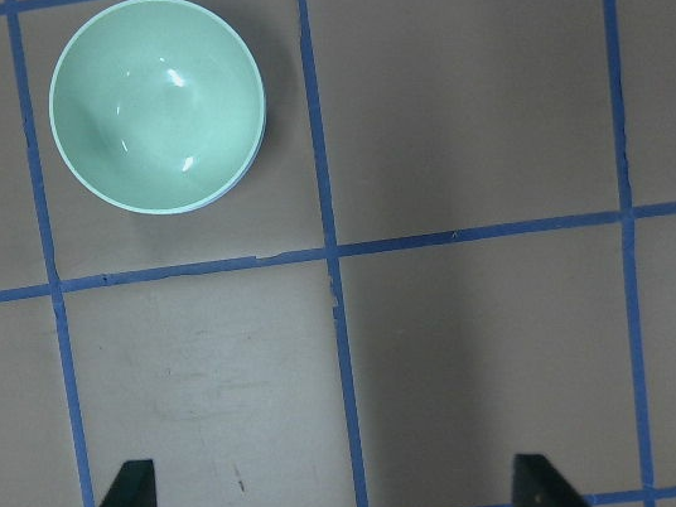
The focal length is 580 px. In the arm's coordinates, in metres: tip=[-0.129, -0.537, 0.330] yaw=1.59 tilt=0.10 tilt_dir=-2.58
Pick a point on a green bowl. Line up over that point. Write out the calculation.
Green bowl: at (157, 95)
Going straight down, the gripper lands at: (322, 316)
Gap right in the image ≈ -0.131 m
Gap up in the image ≈ 0.184 m
Image right, in the arm's axes = (cos(yaw), sin(yaw)) = (cos(1.59), sin(1.59)) = (-0.019, 1.000)
Image up, in the arm's axes = (-sin(yaw), cos(yaw)) = (-1.000, -0.019)
Move = gap right × image right + gap up × image up = -0.131 × (-0.019, 1.000) + 0.184 × (-1.000, -0.019) = (-0.182, -0.134) m
Target = tip + move = (-0.129, -0.537) + (-0.182, -0.134) = (-0.311, -0.671) m
Distance to move = √((-0.182)² + (-0.134)²) = 0.226 m
Lined up before the move (within 0.02 m)? 0.226 ≥ 0.02, so no
